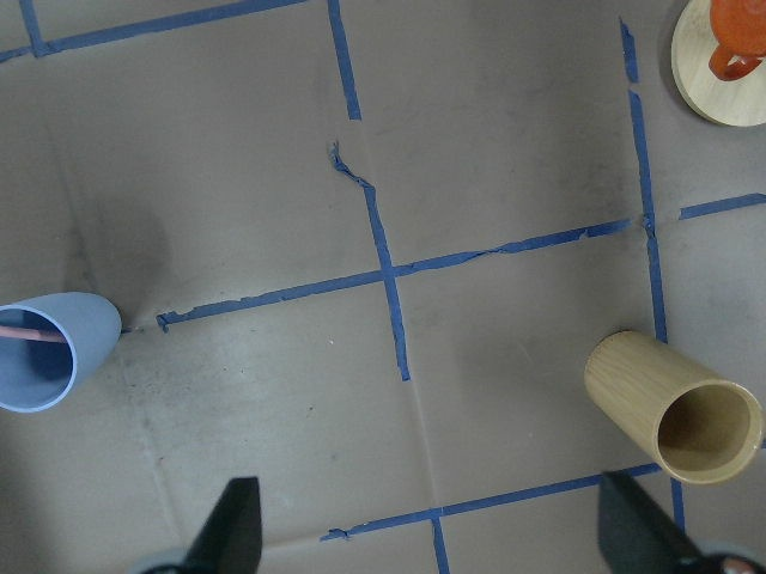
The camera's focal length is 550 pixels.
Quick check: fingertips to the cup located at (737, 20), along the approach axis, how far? 19.2 cm.
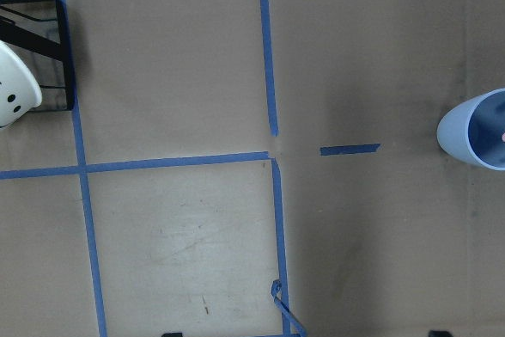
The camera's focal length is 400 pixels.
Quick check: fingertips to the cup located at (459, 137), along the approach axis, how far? 25.0 cm.
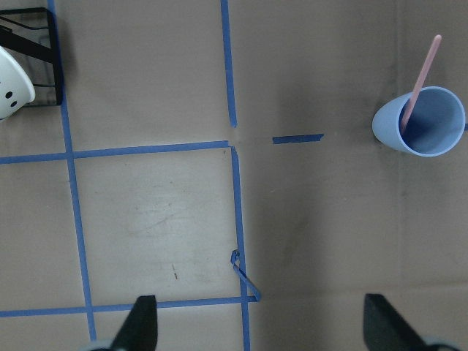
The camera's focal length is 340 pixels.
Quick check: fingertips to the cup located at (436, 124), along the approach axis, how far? 27.2 cm.
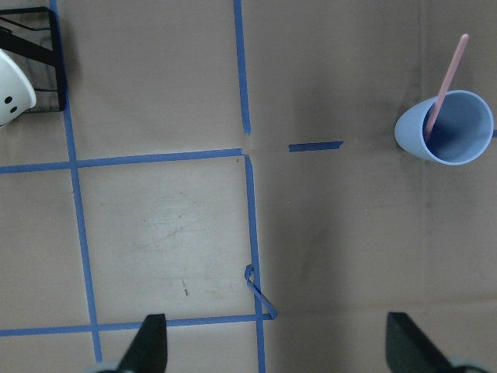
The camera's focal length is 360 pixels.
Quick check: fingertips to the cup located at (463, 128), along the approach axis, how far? 27.1 cm.
